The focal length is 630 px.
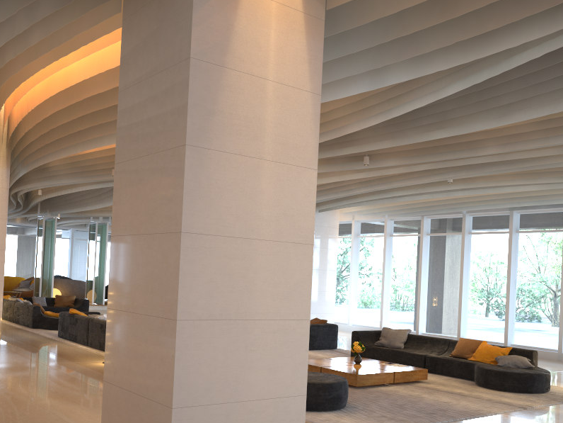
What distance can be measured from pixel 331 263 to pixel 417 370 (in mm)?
8548

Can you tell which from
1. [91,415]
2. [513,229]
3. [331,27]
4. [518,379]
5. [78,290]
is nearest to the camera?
[331,27]

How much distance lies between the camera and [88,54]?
7.34 metres

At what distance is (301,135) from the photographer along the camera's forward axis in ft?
17.1

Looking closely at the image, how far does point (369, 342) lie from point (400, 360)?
42.5 inches

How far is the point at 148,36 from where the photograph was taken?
17.0ft

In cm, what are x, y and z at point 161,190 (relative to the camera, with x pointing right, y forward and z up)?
(-90, 476, 15)

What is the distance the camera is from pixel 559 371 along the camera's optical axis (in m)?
12.2

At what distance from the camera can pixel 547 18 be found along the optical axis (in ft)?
15.9

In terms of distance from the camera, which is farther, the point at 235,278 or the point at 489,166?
the point at 489,166

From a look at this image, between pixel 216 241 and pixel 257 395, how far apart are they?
4.09ft

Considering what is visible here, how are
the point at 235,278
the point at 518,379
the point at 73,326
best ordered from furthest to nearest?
the point at 73,326 > the point at 518,379 > the point at 235,278

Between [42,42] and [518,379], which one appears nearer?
[42,42]

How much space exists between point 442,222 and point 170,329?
13.9 meters

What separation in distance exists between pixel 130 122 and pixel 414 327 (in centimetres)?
1391

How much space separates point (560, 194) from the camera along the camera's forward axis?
13593 millimetres

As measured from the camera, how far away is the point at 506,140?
8.72m

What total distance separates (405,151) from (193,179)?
606 centimetres

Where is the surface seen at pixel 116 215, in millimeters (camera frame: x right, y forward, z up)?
(-1415, 5396, -33)

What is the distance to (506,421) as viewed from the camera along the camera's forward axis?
7304 millimetres

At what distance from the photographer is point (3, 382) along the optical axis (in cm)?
824

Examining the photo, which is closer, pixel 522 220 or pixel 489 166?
pixel 489 166

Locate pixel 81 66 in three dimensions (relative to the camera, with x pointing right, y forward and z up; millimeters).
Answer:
(-2502, 8063, 1804)
